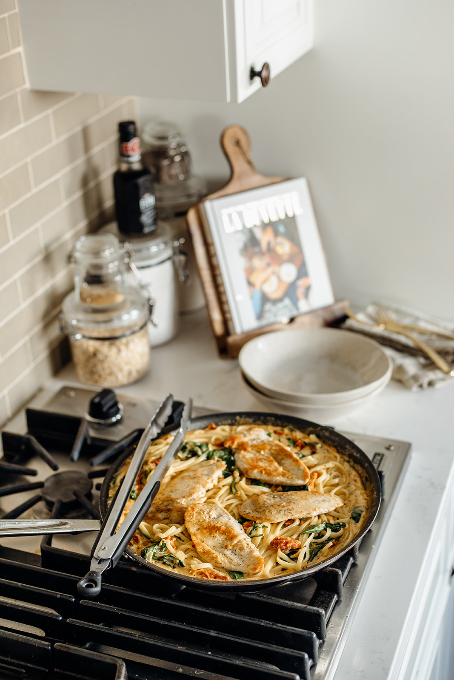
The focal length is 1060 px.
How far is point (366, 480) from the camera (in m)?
1.226
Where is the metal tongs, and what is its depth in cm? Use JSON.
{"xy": [142, 503], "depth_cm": 115.8}
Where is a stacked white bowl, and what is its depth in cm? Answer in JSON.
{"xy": [314, 371], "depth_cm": 154.0}
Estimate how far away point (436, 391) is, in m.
1.510
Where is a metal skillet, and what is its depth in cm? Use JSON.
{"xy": [277, 421], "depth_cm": 132.8}
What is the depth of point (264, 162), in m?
1.664
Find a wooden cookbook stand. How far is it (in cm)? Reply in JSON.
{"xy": [209, 262], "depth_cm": 158.7}
